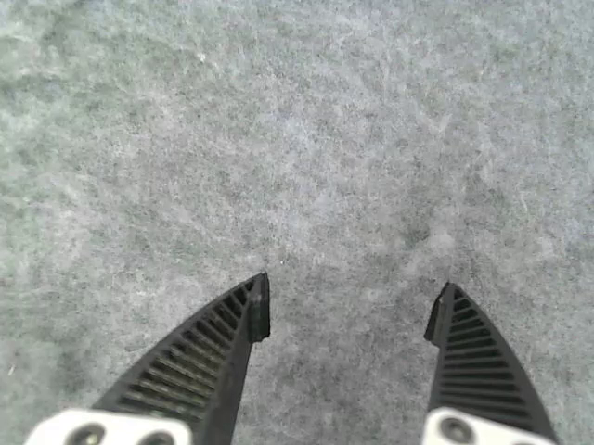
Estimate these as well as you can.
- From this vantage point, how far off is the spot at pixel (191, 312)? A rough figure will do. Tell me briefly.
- In this image, the depth of the spot at pixel (191, 312) is roughly 6 inches.
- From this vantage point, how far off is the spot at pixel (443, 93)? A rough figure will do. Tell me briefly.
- In this image, the depth of the spot at pixel (443, 93) is roughly 8 inches.
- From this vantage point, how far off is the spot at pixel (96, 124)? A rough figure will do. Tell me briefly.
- In this image, the depth of the spot at pixel (96, 124) is roughly 6 inches.
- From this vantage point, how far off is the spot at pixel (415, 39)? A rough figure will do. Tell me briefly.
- In this image, the depth of the spot at pixel (415, 39) is roughly 8 inches.
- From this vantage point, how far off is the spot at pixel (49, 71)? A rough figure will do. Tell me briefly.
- In this image, the depth of the spot at pixel (49, 71) is roughly 6 inches.
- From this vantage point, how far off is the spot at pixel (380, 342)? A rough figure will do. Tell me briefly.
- In this image, the depth of the spot at pixel (380, 342) is roughly 6 inches.
